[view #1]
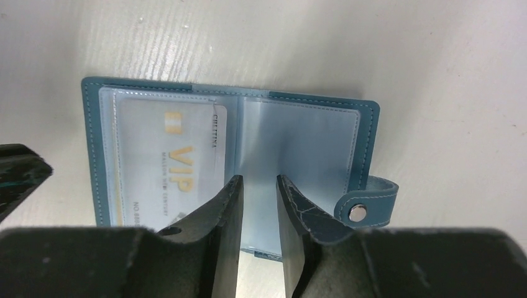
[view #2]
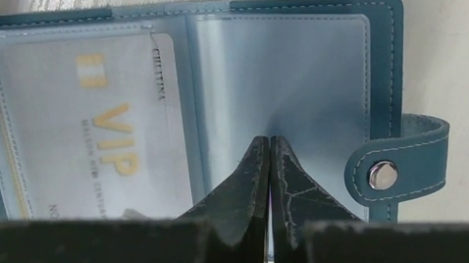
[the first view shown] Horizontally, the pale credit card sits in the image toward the left.
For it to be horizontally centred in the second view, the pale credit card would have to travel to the right.
